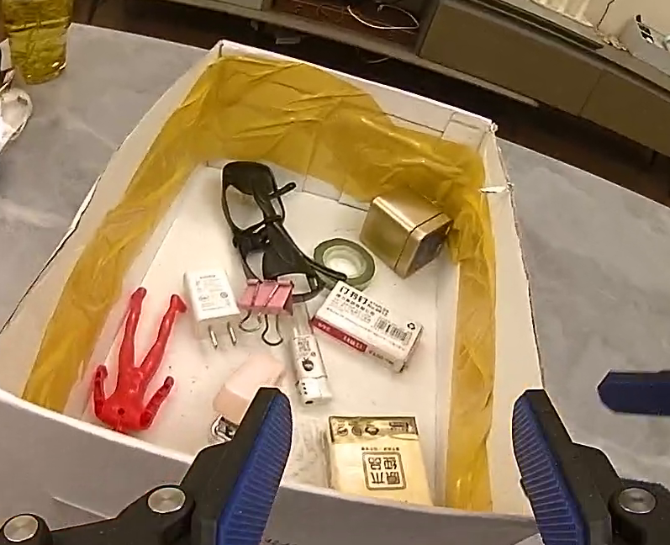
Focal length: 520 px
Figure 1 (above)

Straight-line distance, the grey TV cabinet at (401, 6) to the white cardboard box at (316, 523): one hundred eighty centimetres.
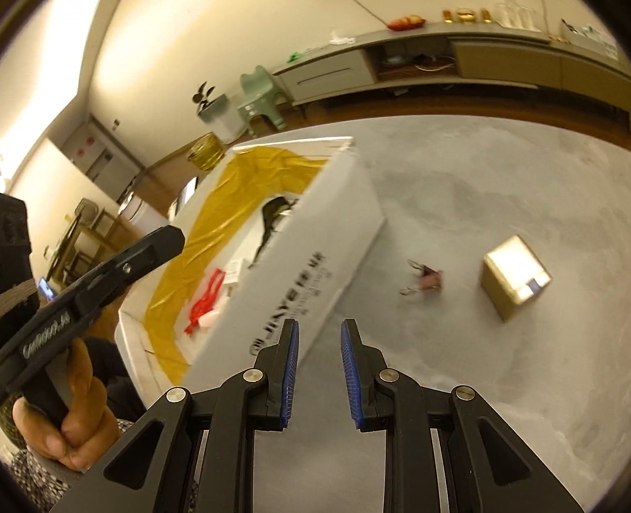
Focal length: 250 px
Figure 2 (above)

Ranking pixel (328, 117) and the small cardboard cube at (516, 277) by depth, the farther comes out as pixel (328, 117).
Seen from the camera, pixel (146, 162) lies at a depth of four hundred ten centimetres.
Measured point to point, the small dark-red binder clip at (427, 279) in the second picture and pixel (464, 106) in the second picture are one hundred thirty-seven centimetres apart.
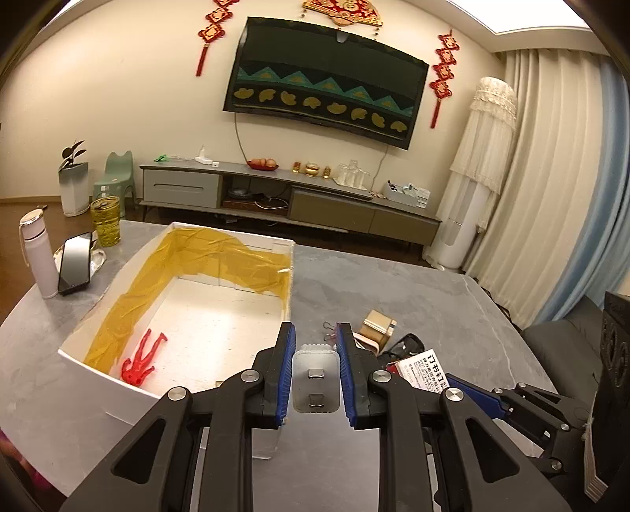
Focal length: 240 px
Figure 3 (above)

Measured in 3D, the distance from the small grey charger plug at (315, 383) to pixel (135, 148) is two hundred twenty-seven centimetres.
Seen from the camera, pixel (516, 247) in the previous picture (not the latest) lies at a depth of sixteen centimetres.
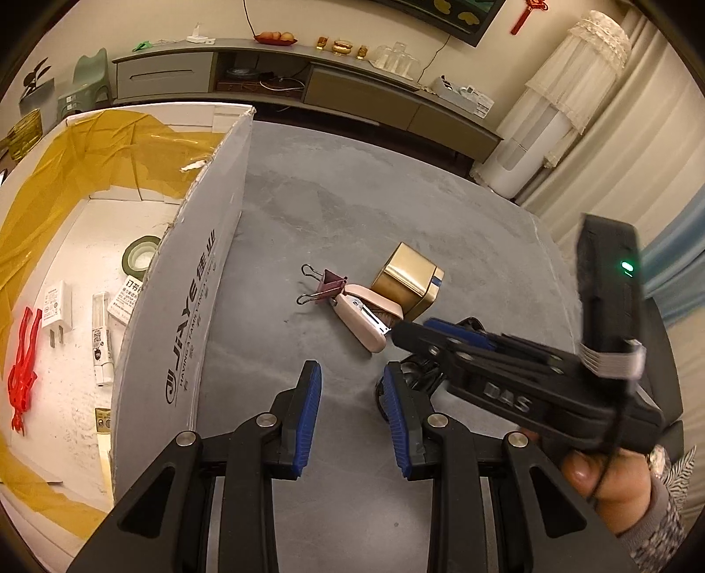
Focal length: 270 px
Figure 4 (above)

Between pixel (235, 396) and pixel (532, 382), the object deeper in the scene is pixel (235, 396).
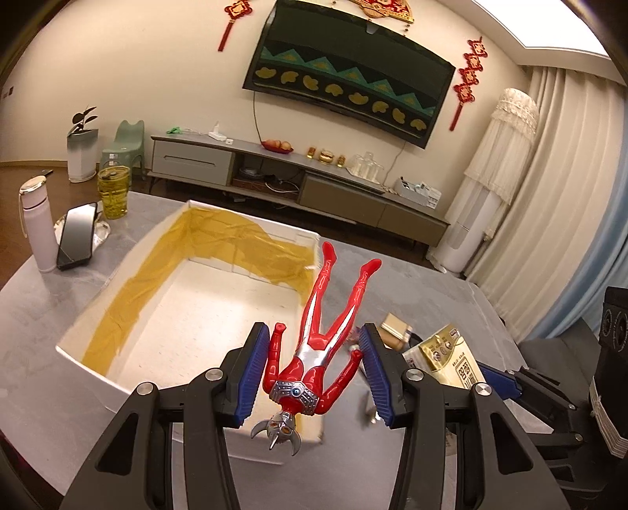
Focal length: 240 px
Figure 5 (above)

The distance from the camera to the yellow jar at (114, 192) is thirty-nine centimetres.
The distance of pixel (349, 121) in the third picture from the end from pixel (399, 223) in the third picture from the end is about eighty-five centimetres.
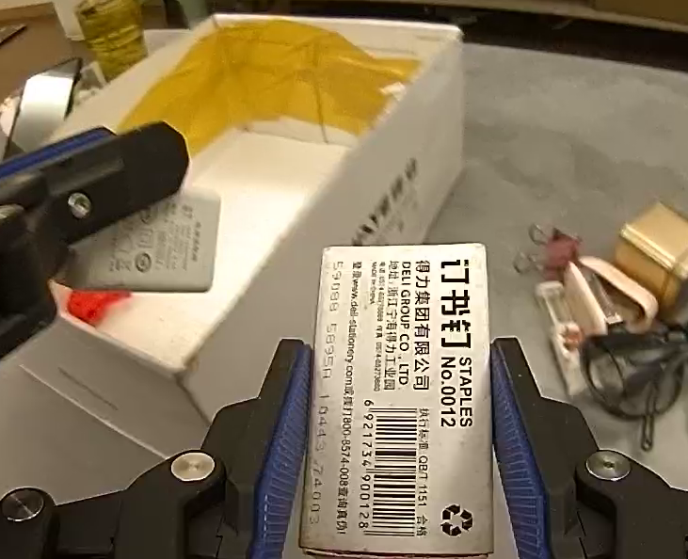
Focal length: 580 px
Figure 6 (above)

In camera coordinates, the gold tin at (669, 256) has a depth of thirty centimetres.
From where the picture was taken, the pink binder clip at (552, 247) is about thirty-five centimetres away.
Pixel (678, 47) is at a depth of one hundred forty-one centimetres.
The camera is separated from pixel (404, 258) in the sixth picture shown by thirteen centimetres.
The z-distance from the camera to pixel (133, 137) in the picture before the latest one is one hundred thirty centimetres.
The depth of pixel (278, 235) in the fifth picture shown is thirty-eight centimetres.
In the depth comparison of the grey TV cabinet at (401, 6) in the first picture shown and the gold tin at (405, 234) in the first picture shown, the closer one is the gold tin.
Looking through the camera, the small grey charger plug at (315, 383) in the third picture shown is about ten centimetres away.
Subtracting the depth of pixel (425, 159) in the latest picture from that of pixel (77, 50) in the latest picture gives one hundred eighty centimetres.
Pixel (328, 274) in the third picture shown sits fifty-seven centimetres from the camera.
